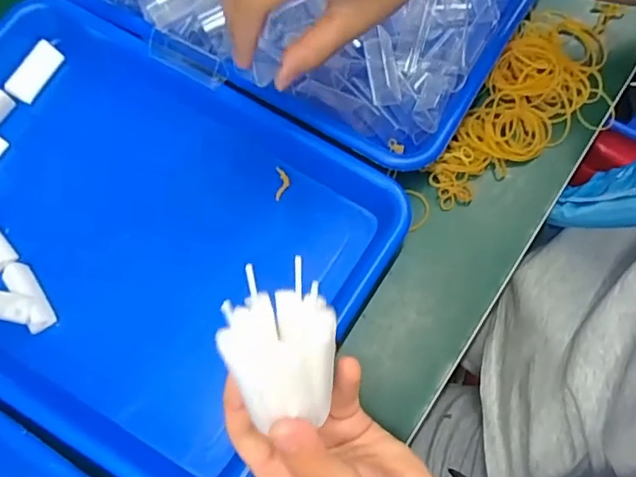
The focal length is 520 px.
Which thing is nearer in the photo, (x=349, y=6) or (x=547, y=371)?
(x=349, y=6)

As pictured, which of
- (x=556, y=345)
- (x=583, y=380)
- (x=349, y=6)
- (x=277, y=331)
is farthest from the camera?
(x=556, y=345)

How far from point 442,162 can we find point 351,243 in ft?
0.291

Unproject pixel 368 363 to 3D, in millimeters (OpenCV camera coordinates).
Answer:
(35, 85, 342)

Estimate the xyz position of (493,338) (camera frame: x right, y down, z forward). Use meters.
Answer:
(0.170, 0.097, 0.478)

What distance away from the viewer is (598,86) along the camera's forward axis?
0.405 metres

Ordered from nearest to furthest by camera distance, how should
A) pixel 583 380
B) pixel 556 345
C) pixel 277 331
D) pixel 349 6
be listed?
pixel 277 331 < pixel 349 6 < pixel 583 380 < pixel 556 345

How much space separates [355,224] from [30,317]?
220 millimetres

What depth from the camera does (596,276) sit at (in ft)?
1.355

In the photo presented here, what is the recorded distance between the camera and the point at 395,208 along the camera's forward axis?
14.12 inches

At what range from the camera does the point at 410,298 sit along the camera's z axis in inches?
14.01

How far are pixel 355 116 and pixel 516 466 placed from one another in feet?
1.011

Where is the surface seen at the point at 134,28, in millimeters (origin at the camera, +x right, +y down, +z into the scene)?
(-130, -148, 417)

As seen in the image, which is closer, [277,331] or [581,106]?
[277,331]

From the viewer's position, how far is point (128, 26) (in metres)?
0.418

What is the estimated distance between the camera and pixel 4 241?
14.94 inches

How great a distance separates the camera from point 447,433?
1.586ft

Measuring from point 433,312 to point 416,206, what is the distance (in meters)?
0.079

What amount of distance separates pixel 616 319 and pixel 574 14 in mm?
250

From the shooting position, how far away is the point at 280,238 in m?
0.389

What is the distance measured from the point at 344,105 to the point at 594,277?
24.5 centimetres

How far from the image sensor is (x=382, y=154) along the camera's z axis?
14.44 inches

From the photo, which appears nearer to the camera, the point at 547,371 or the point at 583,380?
the point at 583,380
